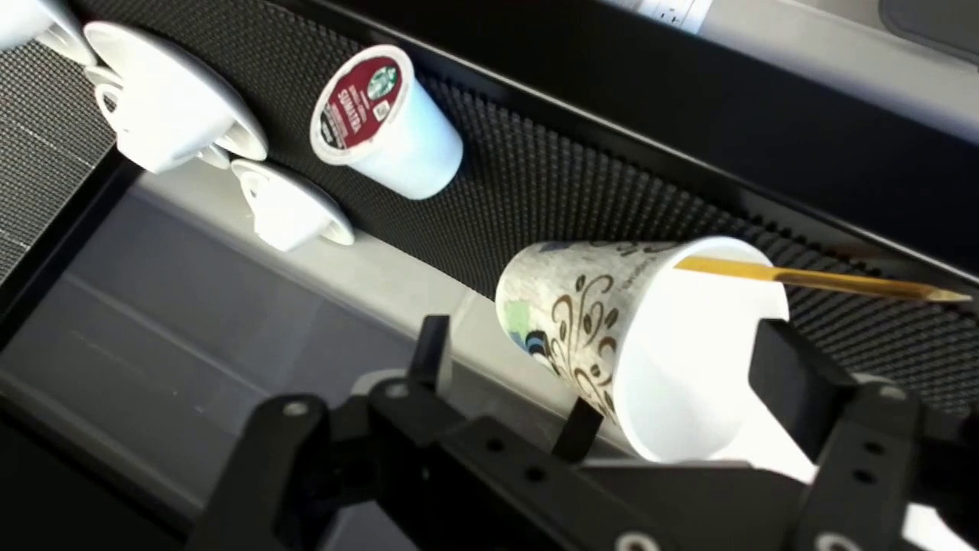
A hand reaching in from which edge of the photo is more likely to knock the white cup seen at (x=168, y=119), left or right? left
The white cup sits toward which compass direction, east or west, if this photo was taken with the camera level and looking south? east
If the camera focused exactly on the white cup, would the coffee pod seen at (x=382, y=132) be blurred because it lies behind the focus or in front of the focus? in front of the focus
